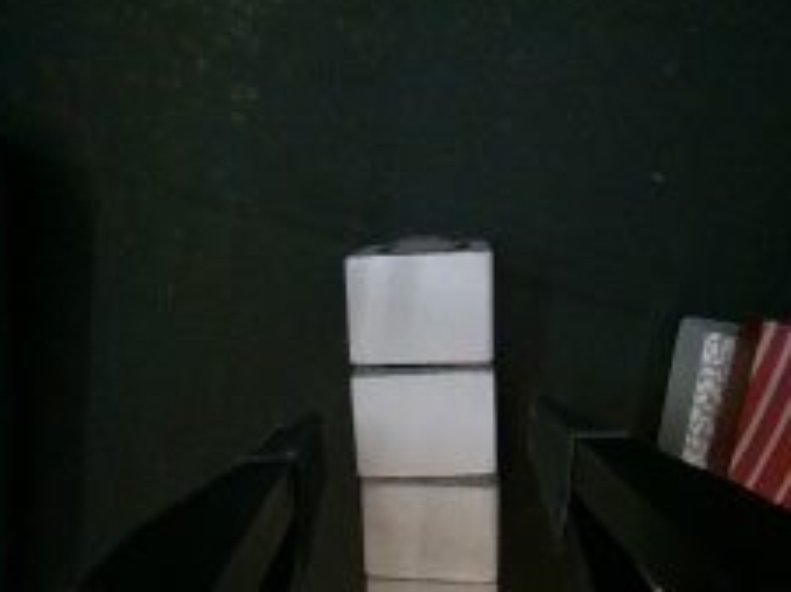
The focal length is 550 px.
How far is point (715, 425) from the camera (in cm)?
14.9
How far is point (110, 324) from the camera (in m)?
0.191
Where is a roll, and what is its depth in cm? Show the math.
Location: (425, 534)
Edge pixels: (355, 459), (495, 455)
Size in the image = sqrt((495 - 355)^2 + (459 - 455)^2) = 140 px
Physical size ≈ 3.5 cm
Depth = focal length * physical size / size in the image = 550 * 3.5 / 140 = 13.8 cm
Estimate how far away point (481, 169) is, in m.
0.164
